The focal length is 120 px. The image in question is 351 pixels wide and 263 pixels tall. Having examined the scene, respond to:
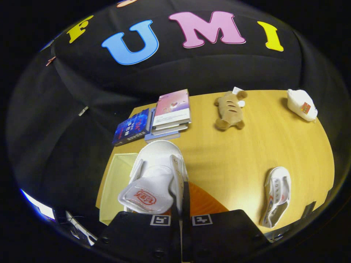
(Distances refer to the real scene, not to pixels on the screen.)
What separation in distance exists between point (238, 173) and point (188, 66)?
2.045ft

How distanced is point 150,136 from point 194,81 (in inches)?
17.19

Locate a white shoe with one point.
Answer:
[156, 175]

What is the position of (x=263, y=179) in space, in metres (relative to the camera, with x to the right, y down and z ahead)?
(0.275, 0.170, 0.273)

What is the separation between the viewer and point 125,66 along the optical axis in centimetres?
57.2

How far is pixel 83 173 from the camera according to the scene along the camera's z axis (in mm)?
649

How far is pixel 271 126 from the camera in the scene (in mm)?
372

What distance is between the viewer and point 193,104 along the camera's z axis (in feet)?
2.070

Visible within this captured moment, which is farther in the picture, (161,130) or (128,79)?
(128,79)

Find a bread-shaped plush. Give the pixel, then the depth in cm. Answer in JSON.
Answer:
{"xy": [231, 109], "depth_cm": 43.0}

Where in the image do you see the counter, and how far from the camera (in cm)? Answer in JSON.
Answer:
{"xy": [237, 153], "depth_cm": 37.2}

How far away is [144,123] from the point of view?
0.538 metres

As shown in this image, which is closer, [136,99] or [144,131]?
[144,131]

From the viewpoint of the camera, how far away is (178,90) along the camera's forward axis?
704 mm

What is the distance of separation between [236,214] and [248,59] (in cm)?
73.7

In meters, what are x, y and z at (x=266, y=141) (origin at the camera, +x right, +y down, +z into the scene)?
(0.333, 0.037, 0.350)

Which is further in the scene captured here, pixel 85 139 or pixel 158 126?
pixel 85 139

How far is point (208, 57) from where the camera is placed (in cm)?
49.6

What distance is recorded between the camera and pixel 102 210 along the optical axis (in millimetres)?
214

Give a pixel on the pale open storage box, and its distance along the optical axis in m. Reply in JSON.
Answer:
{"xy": [116, 182], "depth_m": 0.298}

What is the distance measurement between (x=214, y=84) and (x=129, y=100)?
0.604 m
